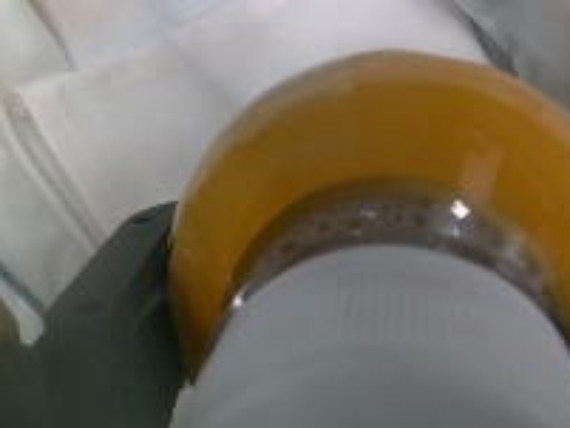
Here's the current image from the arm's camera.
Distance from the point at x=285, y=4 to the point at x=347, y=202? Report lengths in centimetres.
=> The distance is about 15.7 cm.
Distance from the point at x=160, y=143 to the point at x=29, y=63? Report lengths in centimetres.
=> The distance is about 4.8 cm.
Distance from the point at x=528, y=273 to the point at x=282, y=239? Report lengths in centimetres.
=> The distance is about 2.9 cm.
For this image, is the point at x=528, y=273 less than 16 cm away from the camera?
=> yep
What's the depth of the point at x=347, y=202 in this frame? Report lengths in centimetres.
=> 7.4 cm.
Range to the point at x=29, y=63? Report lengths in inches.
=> It's roughly 7.9 in from the lens.
